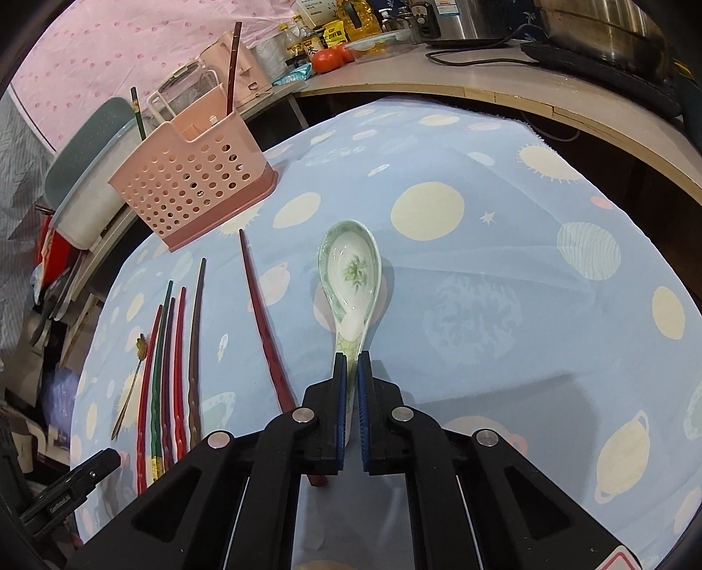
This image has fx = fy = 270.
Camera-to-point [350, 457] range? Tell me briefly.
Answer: 109 millimetres from the camera.
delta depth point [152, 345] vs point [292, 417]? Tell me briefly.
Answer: by 142 millimetres
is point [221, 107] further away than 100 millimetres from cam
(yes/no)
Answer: Yes.
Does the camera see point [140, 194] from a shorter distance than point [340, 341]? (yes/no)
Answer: No.
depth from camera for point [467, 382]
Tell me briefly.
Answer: Around 110 millimetres.
